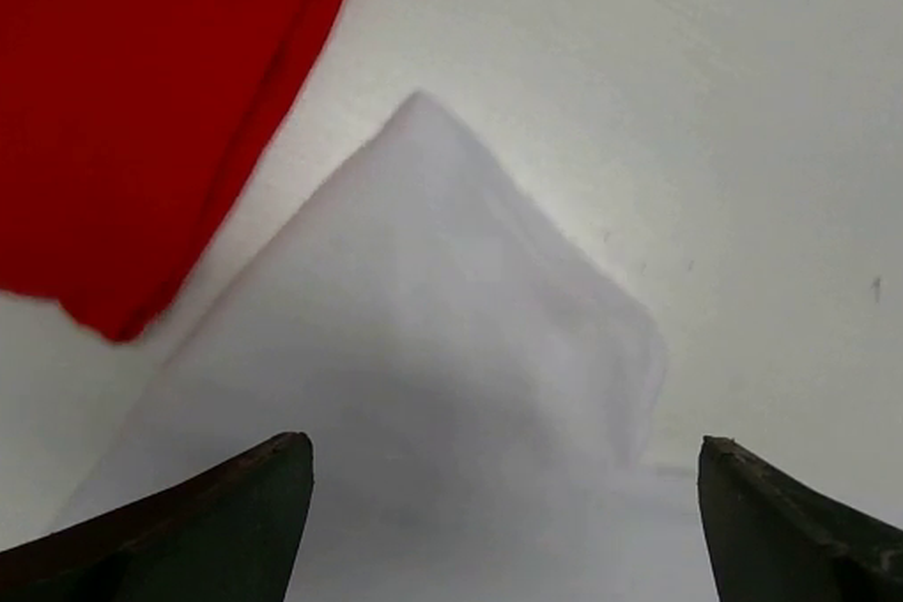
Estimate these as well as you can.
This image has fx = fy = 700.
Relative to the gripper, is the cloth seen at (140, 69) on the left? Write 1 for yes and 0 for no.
1
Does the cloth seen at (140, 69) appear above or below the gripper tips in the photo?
above
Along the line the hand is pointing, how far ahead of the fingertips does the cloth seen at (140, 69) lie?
roughly 11.6 centimetres
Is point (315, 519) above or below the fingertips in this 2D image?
below
